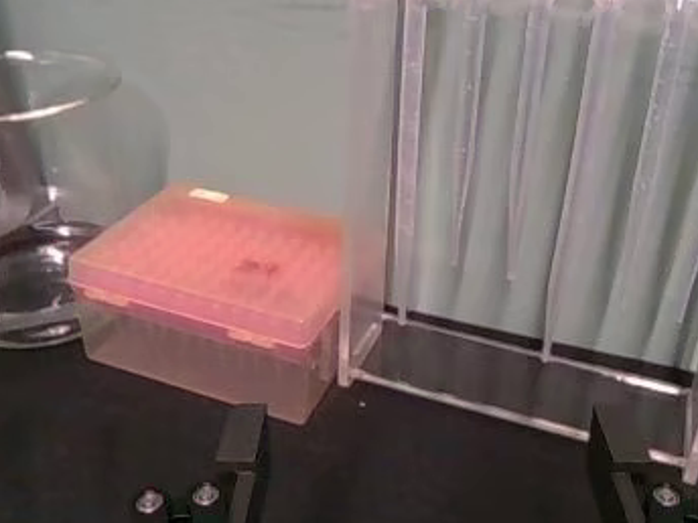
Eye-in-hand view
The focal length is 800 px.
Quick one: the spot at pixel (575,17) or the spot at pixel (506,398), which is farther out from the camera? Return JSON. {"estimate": "spot at pixel (506,398)"}
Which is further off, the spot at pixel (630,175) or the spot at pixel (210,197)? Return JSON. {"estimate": "spot at pixel (210,197)"}
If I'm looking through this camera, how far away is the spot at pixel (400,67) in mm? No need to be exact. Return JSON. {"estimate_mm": 352}
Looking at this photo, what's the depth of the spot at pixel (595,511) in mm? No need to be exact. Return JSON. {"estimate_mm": 309}
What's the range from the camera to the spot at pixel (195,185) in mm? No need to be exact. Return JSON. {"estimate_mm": 430}
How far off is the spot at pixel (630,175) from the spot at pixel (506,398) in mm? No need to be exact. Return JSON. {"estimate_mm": 112}
